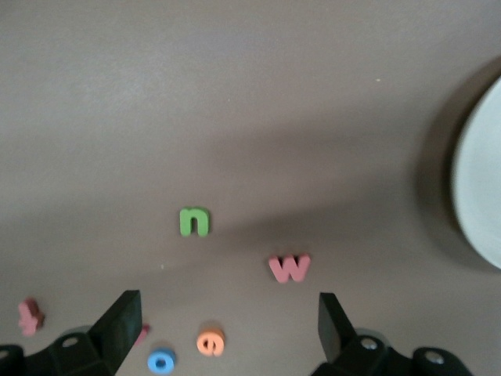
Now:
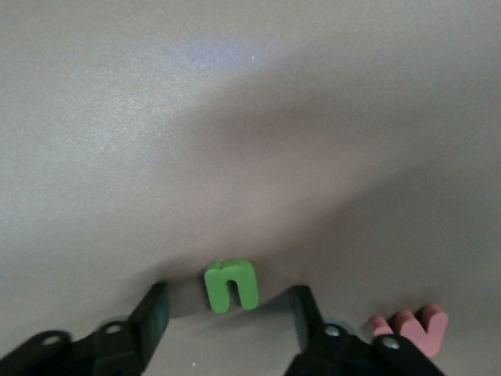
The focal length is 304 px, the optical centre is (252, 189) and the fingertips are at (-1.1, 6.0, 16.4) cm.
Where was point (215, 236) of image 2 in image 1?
[190, 192]
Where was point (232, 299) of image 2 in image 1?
[193, 228]
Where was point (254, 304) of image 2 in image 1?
[205, 234]
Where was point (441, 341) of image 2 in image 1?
[304, 273]
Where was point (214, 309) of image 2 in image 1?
[182, 232]
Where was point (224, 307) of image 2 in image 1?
[187, 232]
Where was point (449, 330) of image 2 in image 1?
[310, 267]
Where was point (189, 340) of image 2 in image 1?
[162, 250]
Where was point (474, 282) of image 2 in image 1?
[328, 243]
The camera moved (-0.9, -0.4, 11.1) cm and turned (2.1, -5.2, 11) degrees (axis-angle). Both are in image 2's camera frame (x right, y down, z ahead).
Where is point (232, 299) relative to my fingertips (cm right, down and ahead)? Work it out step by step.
In image 1: (193, 228)
Lens distortion: small
With the camera's turn undone = (193, 228) rotated by (-2.1, 5.2, -11) degrees = (230, 247)
Disparity in y = 247 − 299 = -52 px
Pixels from centre = 247 − 189 = 58 px
Depth = (focal length × move down − pixels from centre × move ahead) / disparity = (304 × (-0.4) − 58 × 11.1) / (-52) = (-121.6 − 643.8) / (-52) = -765.4 / (-52) = 14.7 cm
Right of the camera = (x − centre x) × depth / focal length = (232 − 252) × 14.7 / 304 = -1.0 cm
Down from the camera = (y − centre y) × depth / focal length = (299 − 189) × 14.7 / 304 = 5.3 cm
Offset = (right, down, depth) − fingertips = (-1.0, 5.3, 14.7) − (-1.1, 6.0, 16.4) = (0.1, -0.7, -1.7) cm
Between the fingers? yes
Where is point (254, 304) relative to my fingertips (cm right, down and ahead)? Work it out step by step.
In image 1: (205, 234)
Lens distortion: small
With the camera's turn undone = (205, 234) rotated by (-2.1, 5.2, -11) degrees = (243, 250)
Disparity in y = 250 − 304 = -54 px
Pixels from centre = 250 − 189 = 61 px
Depth = (focal length × move down − pixels from centre × move ahead) / disparity = (304 × (-0.4) − 61 × 11.1) / (-54) = (-121.6 − 677.1) / (-54) = -798.7 / (-54) = 14.8 cm
Right of the camera = (x − centre x) × depth / focal length = (254 − 252) × 14.8 / 304 = 0.1 cm
Down from the camera = (y − centre y) × depth / focal length = (304 − 189) × 14.8 / 304 = 5.6 cm
Offset = (right, down, depth) − fingertips = (0.1, 5.6, 14.8) − (-1.1, 6.0, 16.4) = (1.2, -0.4, -1.6) cm
Between the fingers? yes
